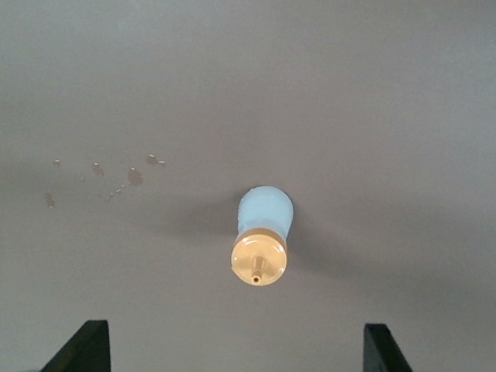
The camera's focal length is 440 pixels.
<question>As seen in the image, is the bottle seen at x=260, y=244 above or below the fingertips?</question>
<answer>above</answer>
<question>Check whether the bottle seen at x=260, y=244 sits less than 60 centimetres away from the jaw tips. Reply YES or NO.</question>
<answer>YES</answer>
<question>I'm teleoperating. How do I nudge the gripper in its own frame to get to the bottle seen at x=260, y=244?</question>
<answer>right 0.6 centimetres; down 3.5 centimetres; forward 24.3 centimetres</answer>
